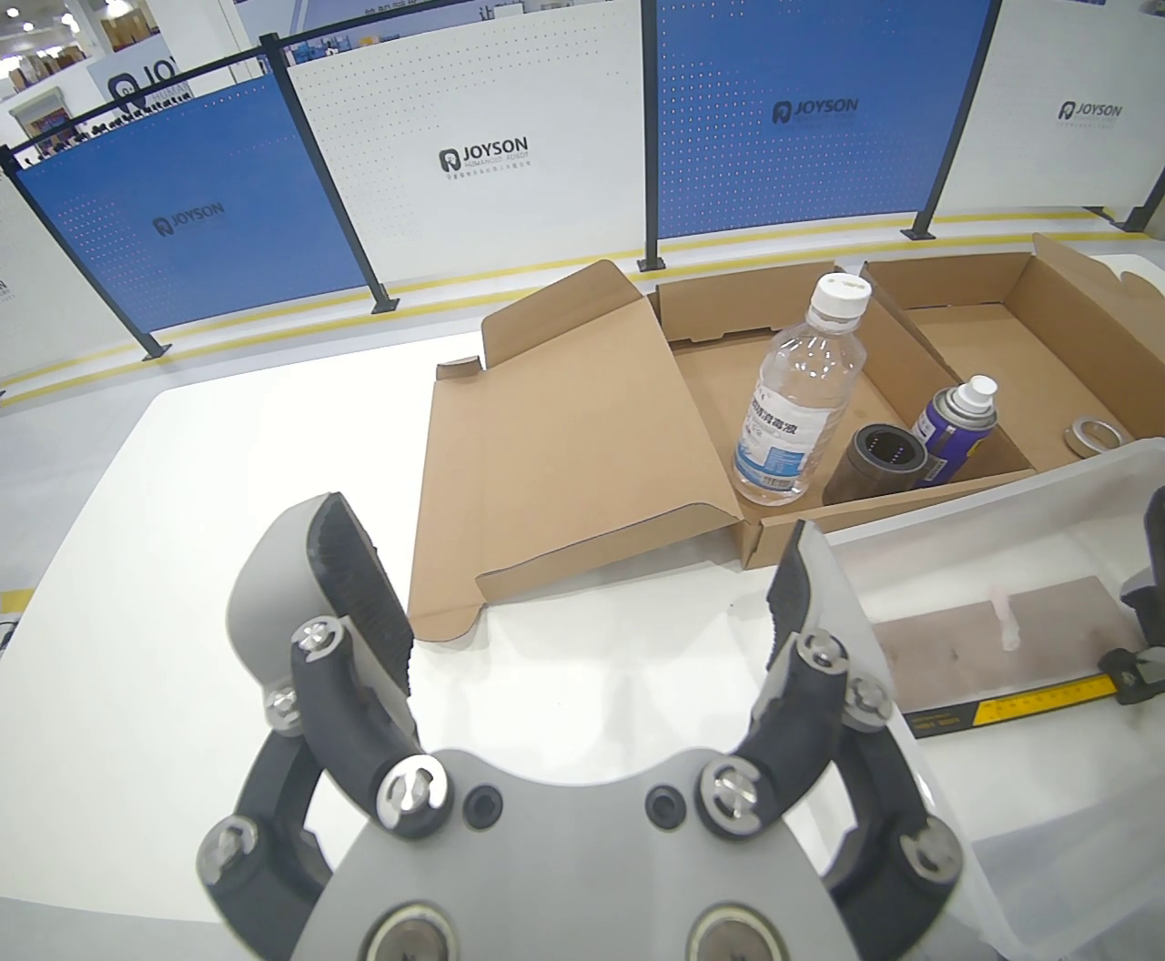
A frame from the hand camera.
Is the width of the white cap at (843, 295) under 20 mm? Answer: No
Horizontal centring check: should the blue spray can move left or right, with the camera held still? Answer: left
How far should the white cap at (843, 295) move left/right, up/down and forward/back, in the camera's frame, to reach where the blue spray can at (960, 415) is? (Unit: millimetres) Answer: right 114, down 58, forward 46
